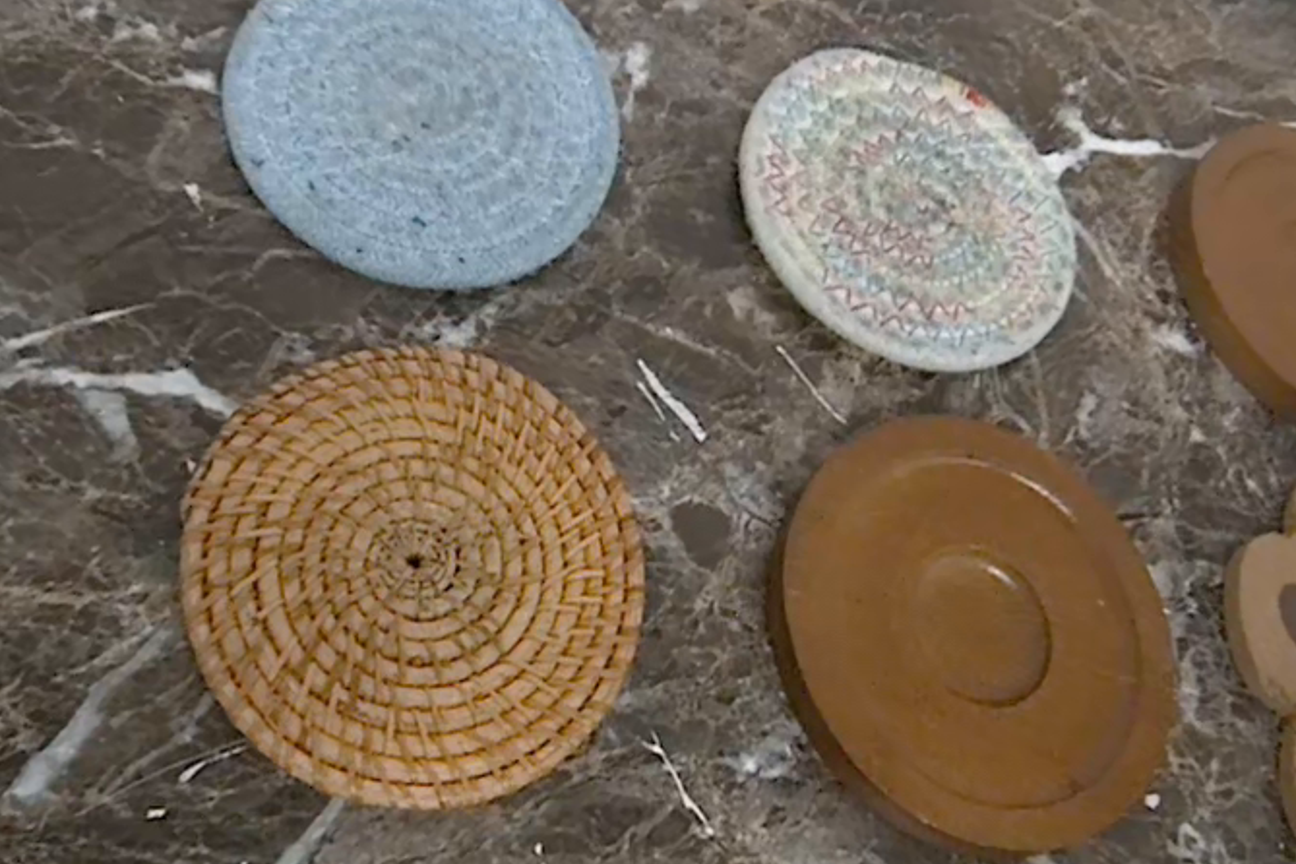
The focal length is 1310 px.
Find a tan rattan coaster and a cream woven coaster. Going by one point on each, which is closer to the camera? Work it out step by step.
Tan rattan coaster: pixel (411, 574), depth ~ 29.9 cm
Cream woven coaster: pixel (909, 206), depth ~ 38.6 cm
Compare the depths: 29.9 < 38.6
Closer: tan rattan coaster
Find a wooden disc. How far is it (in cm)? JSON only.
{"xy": [977, 632], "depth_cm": 33.5}
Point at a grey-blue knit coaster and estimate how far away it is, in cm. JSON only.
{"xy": [421, 115], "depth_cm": 34.9}
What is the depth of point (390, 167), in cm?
34.0
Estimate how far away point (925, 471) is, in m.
0.347
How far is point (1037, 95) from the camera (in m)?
0.433
